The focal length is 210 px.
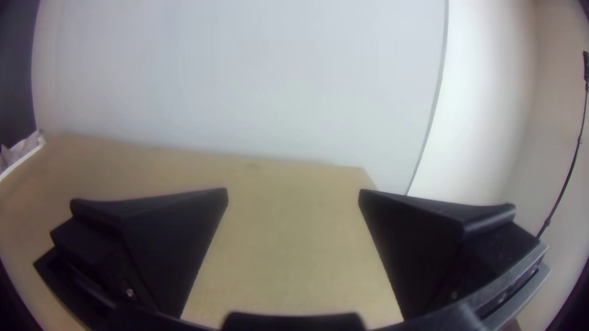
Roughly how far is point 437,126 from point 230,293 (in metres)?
0.824

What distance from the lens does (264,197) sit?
1.359 feet

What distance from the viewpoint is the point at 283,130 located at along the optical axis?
0.665 m

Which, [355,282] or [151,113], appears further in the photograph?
[151,113]

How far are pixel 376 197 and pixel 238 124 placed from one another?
0.607m

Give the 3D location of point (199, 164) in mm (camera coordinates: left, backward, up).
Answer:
(242, -495, -61)

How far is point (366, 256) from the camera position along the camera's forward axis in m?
0.287

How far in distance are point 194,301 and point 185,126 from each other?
580 millimetres

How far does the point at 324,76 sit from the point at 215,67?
331mm

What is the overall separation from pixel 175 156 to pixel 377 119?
0.626 metres

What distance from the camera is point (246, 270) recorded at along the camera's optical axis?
247mm

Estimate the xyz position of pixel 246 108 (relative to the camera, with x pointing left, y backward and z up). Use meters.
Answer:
(0.148, -0.633, 0.099)

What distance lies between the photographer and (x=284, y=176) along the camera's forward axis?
19.68 inches

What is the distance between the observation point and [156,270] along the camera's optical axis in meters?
0.046

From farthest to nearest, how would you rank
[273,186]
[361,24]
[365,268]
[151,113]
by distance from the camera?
[151,113]
[361,24]
[273,186]
[365,268]

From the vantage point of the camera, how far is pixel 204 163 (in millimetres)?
505

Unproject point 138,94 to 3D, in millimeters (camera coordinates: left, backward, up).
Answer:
(560, -588, 164)

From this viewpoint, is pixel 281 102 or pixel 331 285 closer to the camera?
pixel 331 285

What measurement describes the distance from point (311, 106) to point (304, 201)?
31.9 cm

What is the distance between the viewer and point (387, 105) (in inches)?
25.34

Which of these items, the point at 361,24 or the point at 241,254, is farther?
the point at 361,24

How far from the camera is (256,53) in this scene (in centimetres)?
57.1

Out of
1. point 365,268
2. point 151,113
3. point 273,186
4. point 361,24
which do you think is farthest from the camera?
point 151,113
